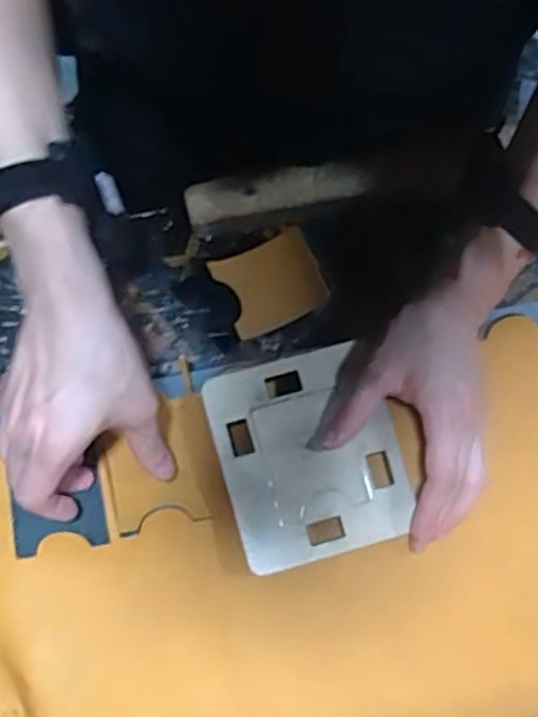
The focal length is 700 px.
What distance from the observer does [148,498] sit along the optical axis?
0.507 m

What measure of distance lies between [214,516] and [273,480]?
55mm

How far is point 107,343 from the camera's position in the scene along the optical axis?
17.11 inches

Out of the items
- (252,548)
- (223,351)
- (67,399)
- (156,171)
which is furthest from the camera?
(156,171)

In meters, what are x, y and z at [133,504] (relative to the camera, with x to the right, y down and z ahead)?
(-0.098, 0.111, 0.506)

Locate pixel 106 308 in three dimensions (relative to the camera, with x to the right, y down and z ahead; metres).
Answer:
(-0.097, -0.025, 0.435)

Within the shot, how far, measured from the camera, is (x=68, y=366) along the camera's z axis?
42.9 centimetres

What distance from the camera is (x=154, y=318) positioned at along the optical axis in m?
0.577

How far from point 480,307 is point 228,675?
317 mm

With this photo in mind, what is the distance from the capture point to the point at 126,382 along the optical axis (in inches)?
17.28

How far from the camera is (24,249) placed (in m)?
0.424

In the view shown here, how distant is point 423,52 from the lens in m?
0.556

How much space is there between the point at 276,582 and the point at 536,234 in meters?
0.303

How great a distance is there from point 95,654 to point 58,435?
0.166 metres

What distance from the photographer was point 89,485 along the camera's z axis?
1.665 feet

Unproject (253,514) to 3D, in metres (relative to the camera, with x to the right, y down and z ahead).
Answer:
(-0.011, 0.114, 0.481)

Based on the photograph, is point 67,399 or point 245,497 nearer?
point 67,399

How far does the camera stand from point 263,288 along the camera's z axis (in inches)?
22.38

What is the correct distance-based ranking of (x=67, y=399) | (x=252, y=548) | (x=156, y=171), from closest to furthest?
1. (x=67, y=399)
2. (x=252, y=548)
3. (x=156, y=171)

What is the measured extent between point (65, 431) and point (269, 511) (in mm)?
148

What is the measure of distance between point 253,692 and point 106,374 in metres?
0.249

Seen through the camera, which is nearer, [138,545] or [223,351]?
[138,545]

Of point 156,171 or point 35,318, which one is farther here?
point 156,171
